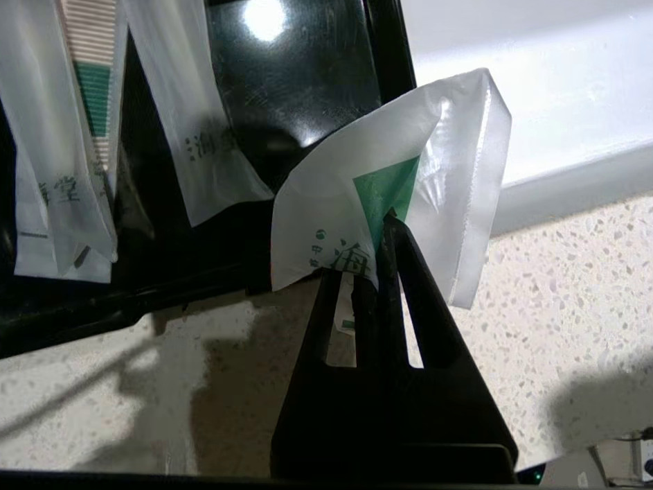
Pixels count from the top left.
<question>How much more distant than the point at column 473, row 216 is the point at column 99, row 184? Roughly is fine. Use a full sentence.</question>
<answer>How much farther the point at column 99, row 184 is than the point at column 473, row 216 from the camera: 6cm.</answer>
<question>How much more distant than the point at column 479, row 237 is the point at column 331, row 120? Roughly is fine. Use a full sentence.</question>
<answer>How much farther the point at column 331, row 120 is than the point at column 479, row 237 from the camera: 7cm.</answer>
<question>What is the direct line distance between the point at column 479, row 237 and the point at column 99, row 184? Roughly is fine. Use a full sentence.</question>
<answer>The distance from the point at column 479, row 237 to the point at column 99, row 184 is 16cm.</answer>
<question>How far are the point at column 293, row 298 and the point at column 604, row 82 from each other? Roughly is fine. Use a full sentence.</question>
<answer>The point at column 293, row 298 and the point at column 604, row 82 are 21cm apart.</answer>
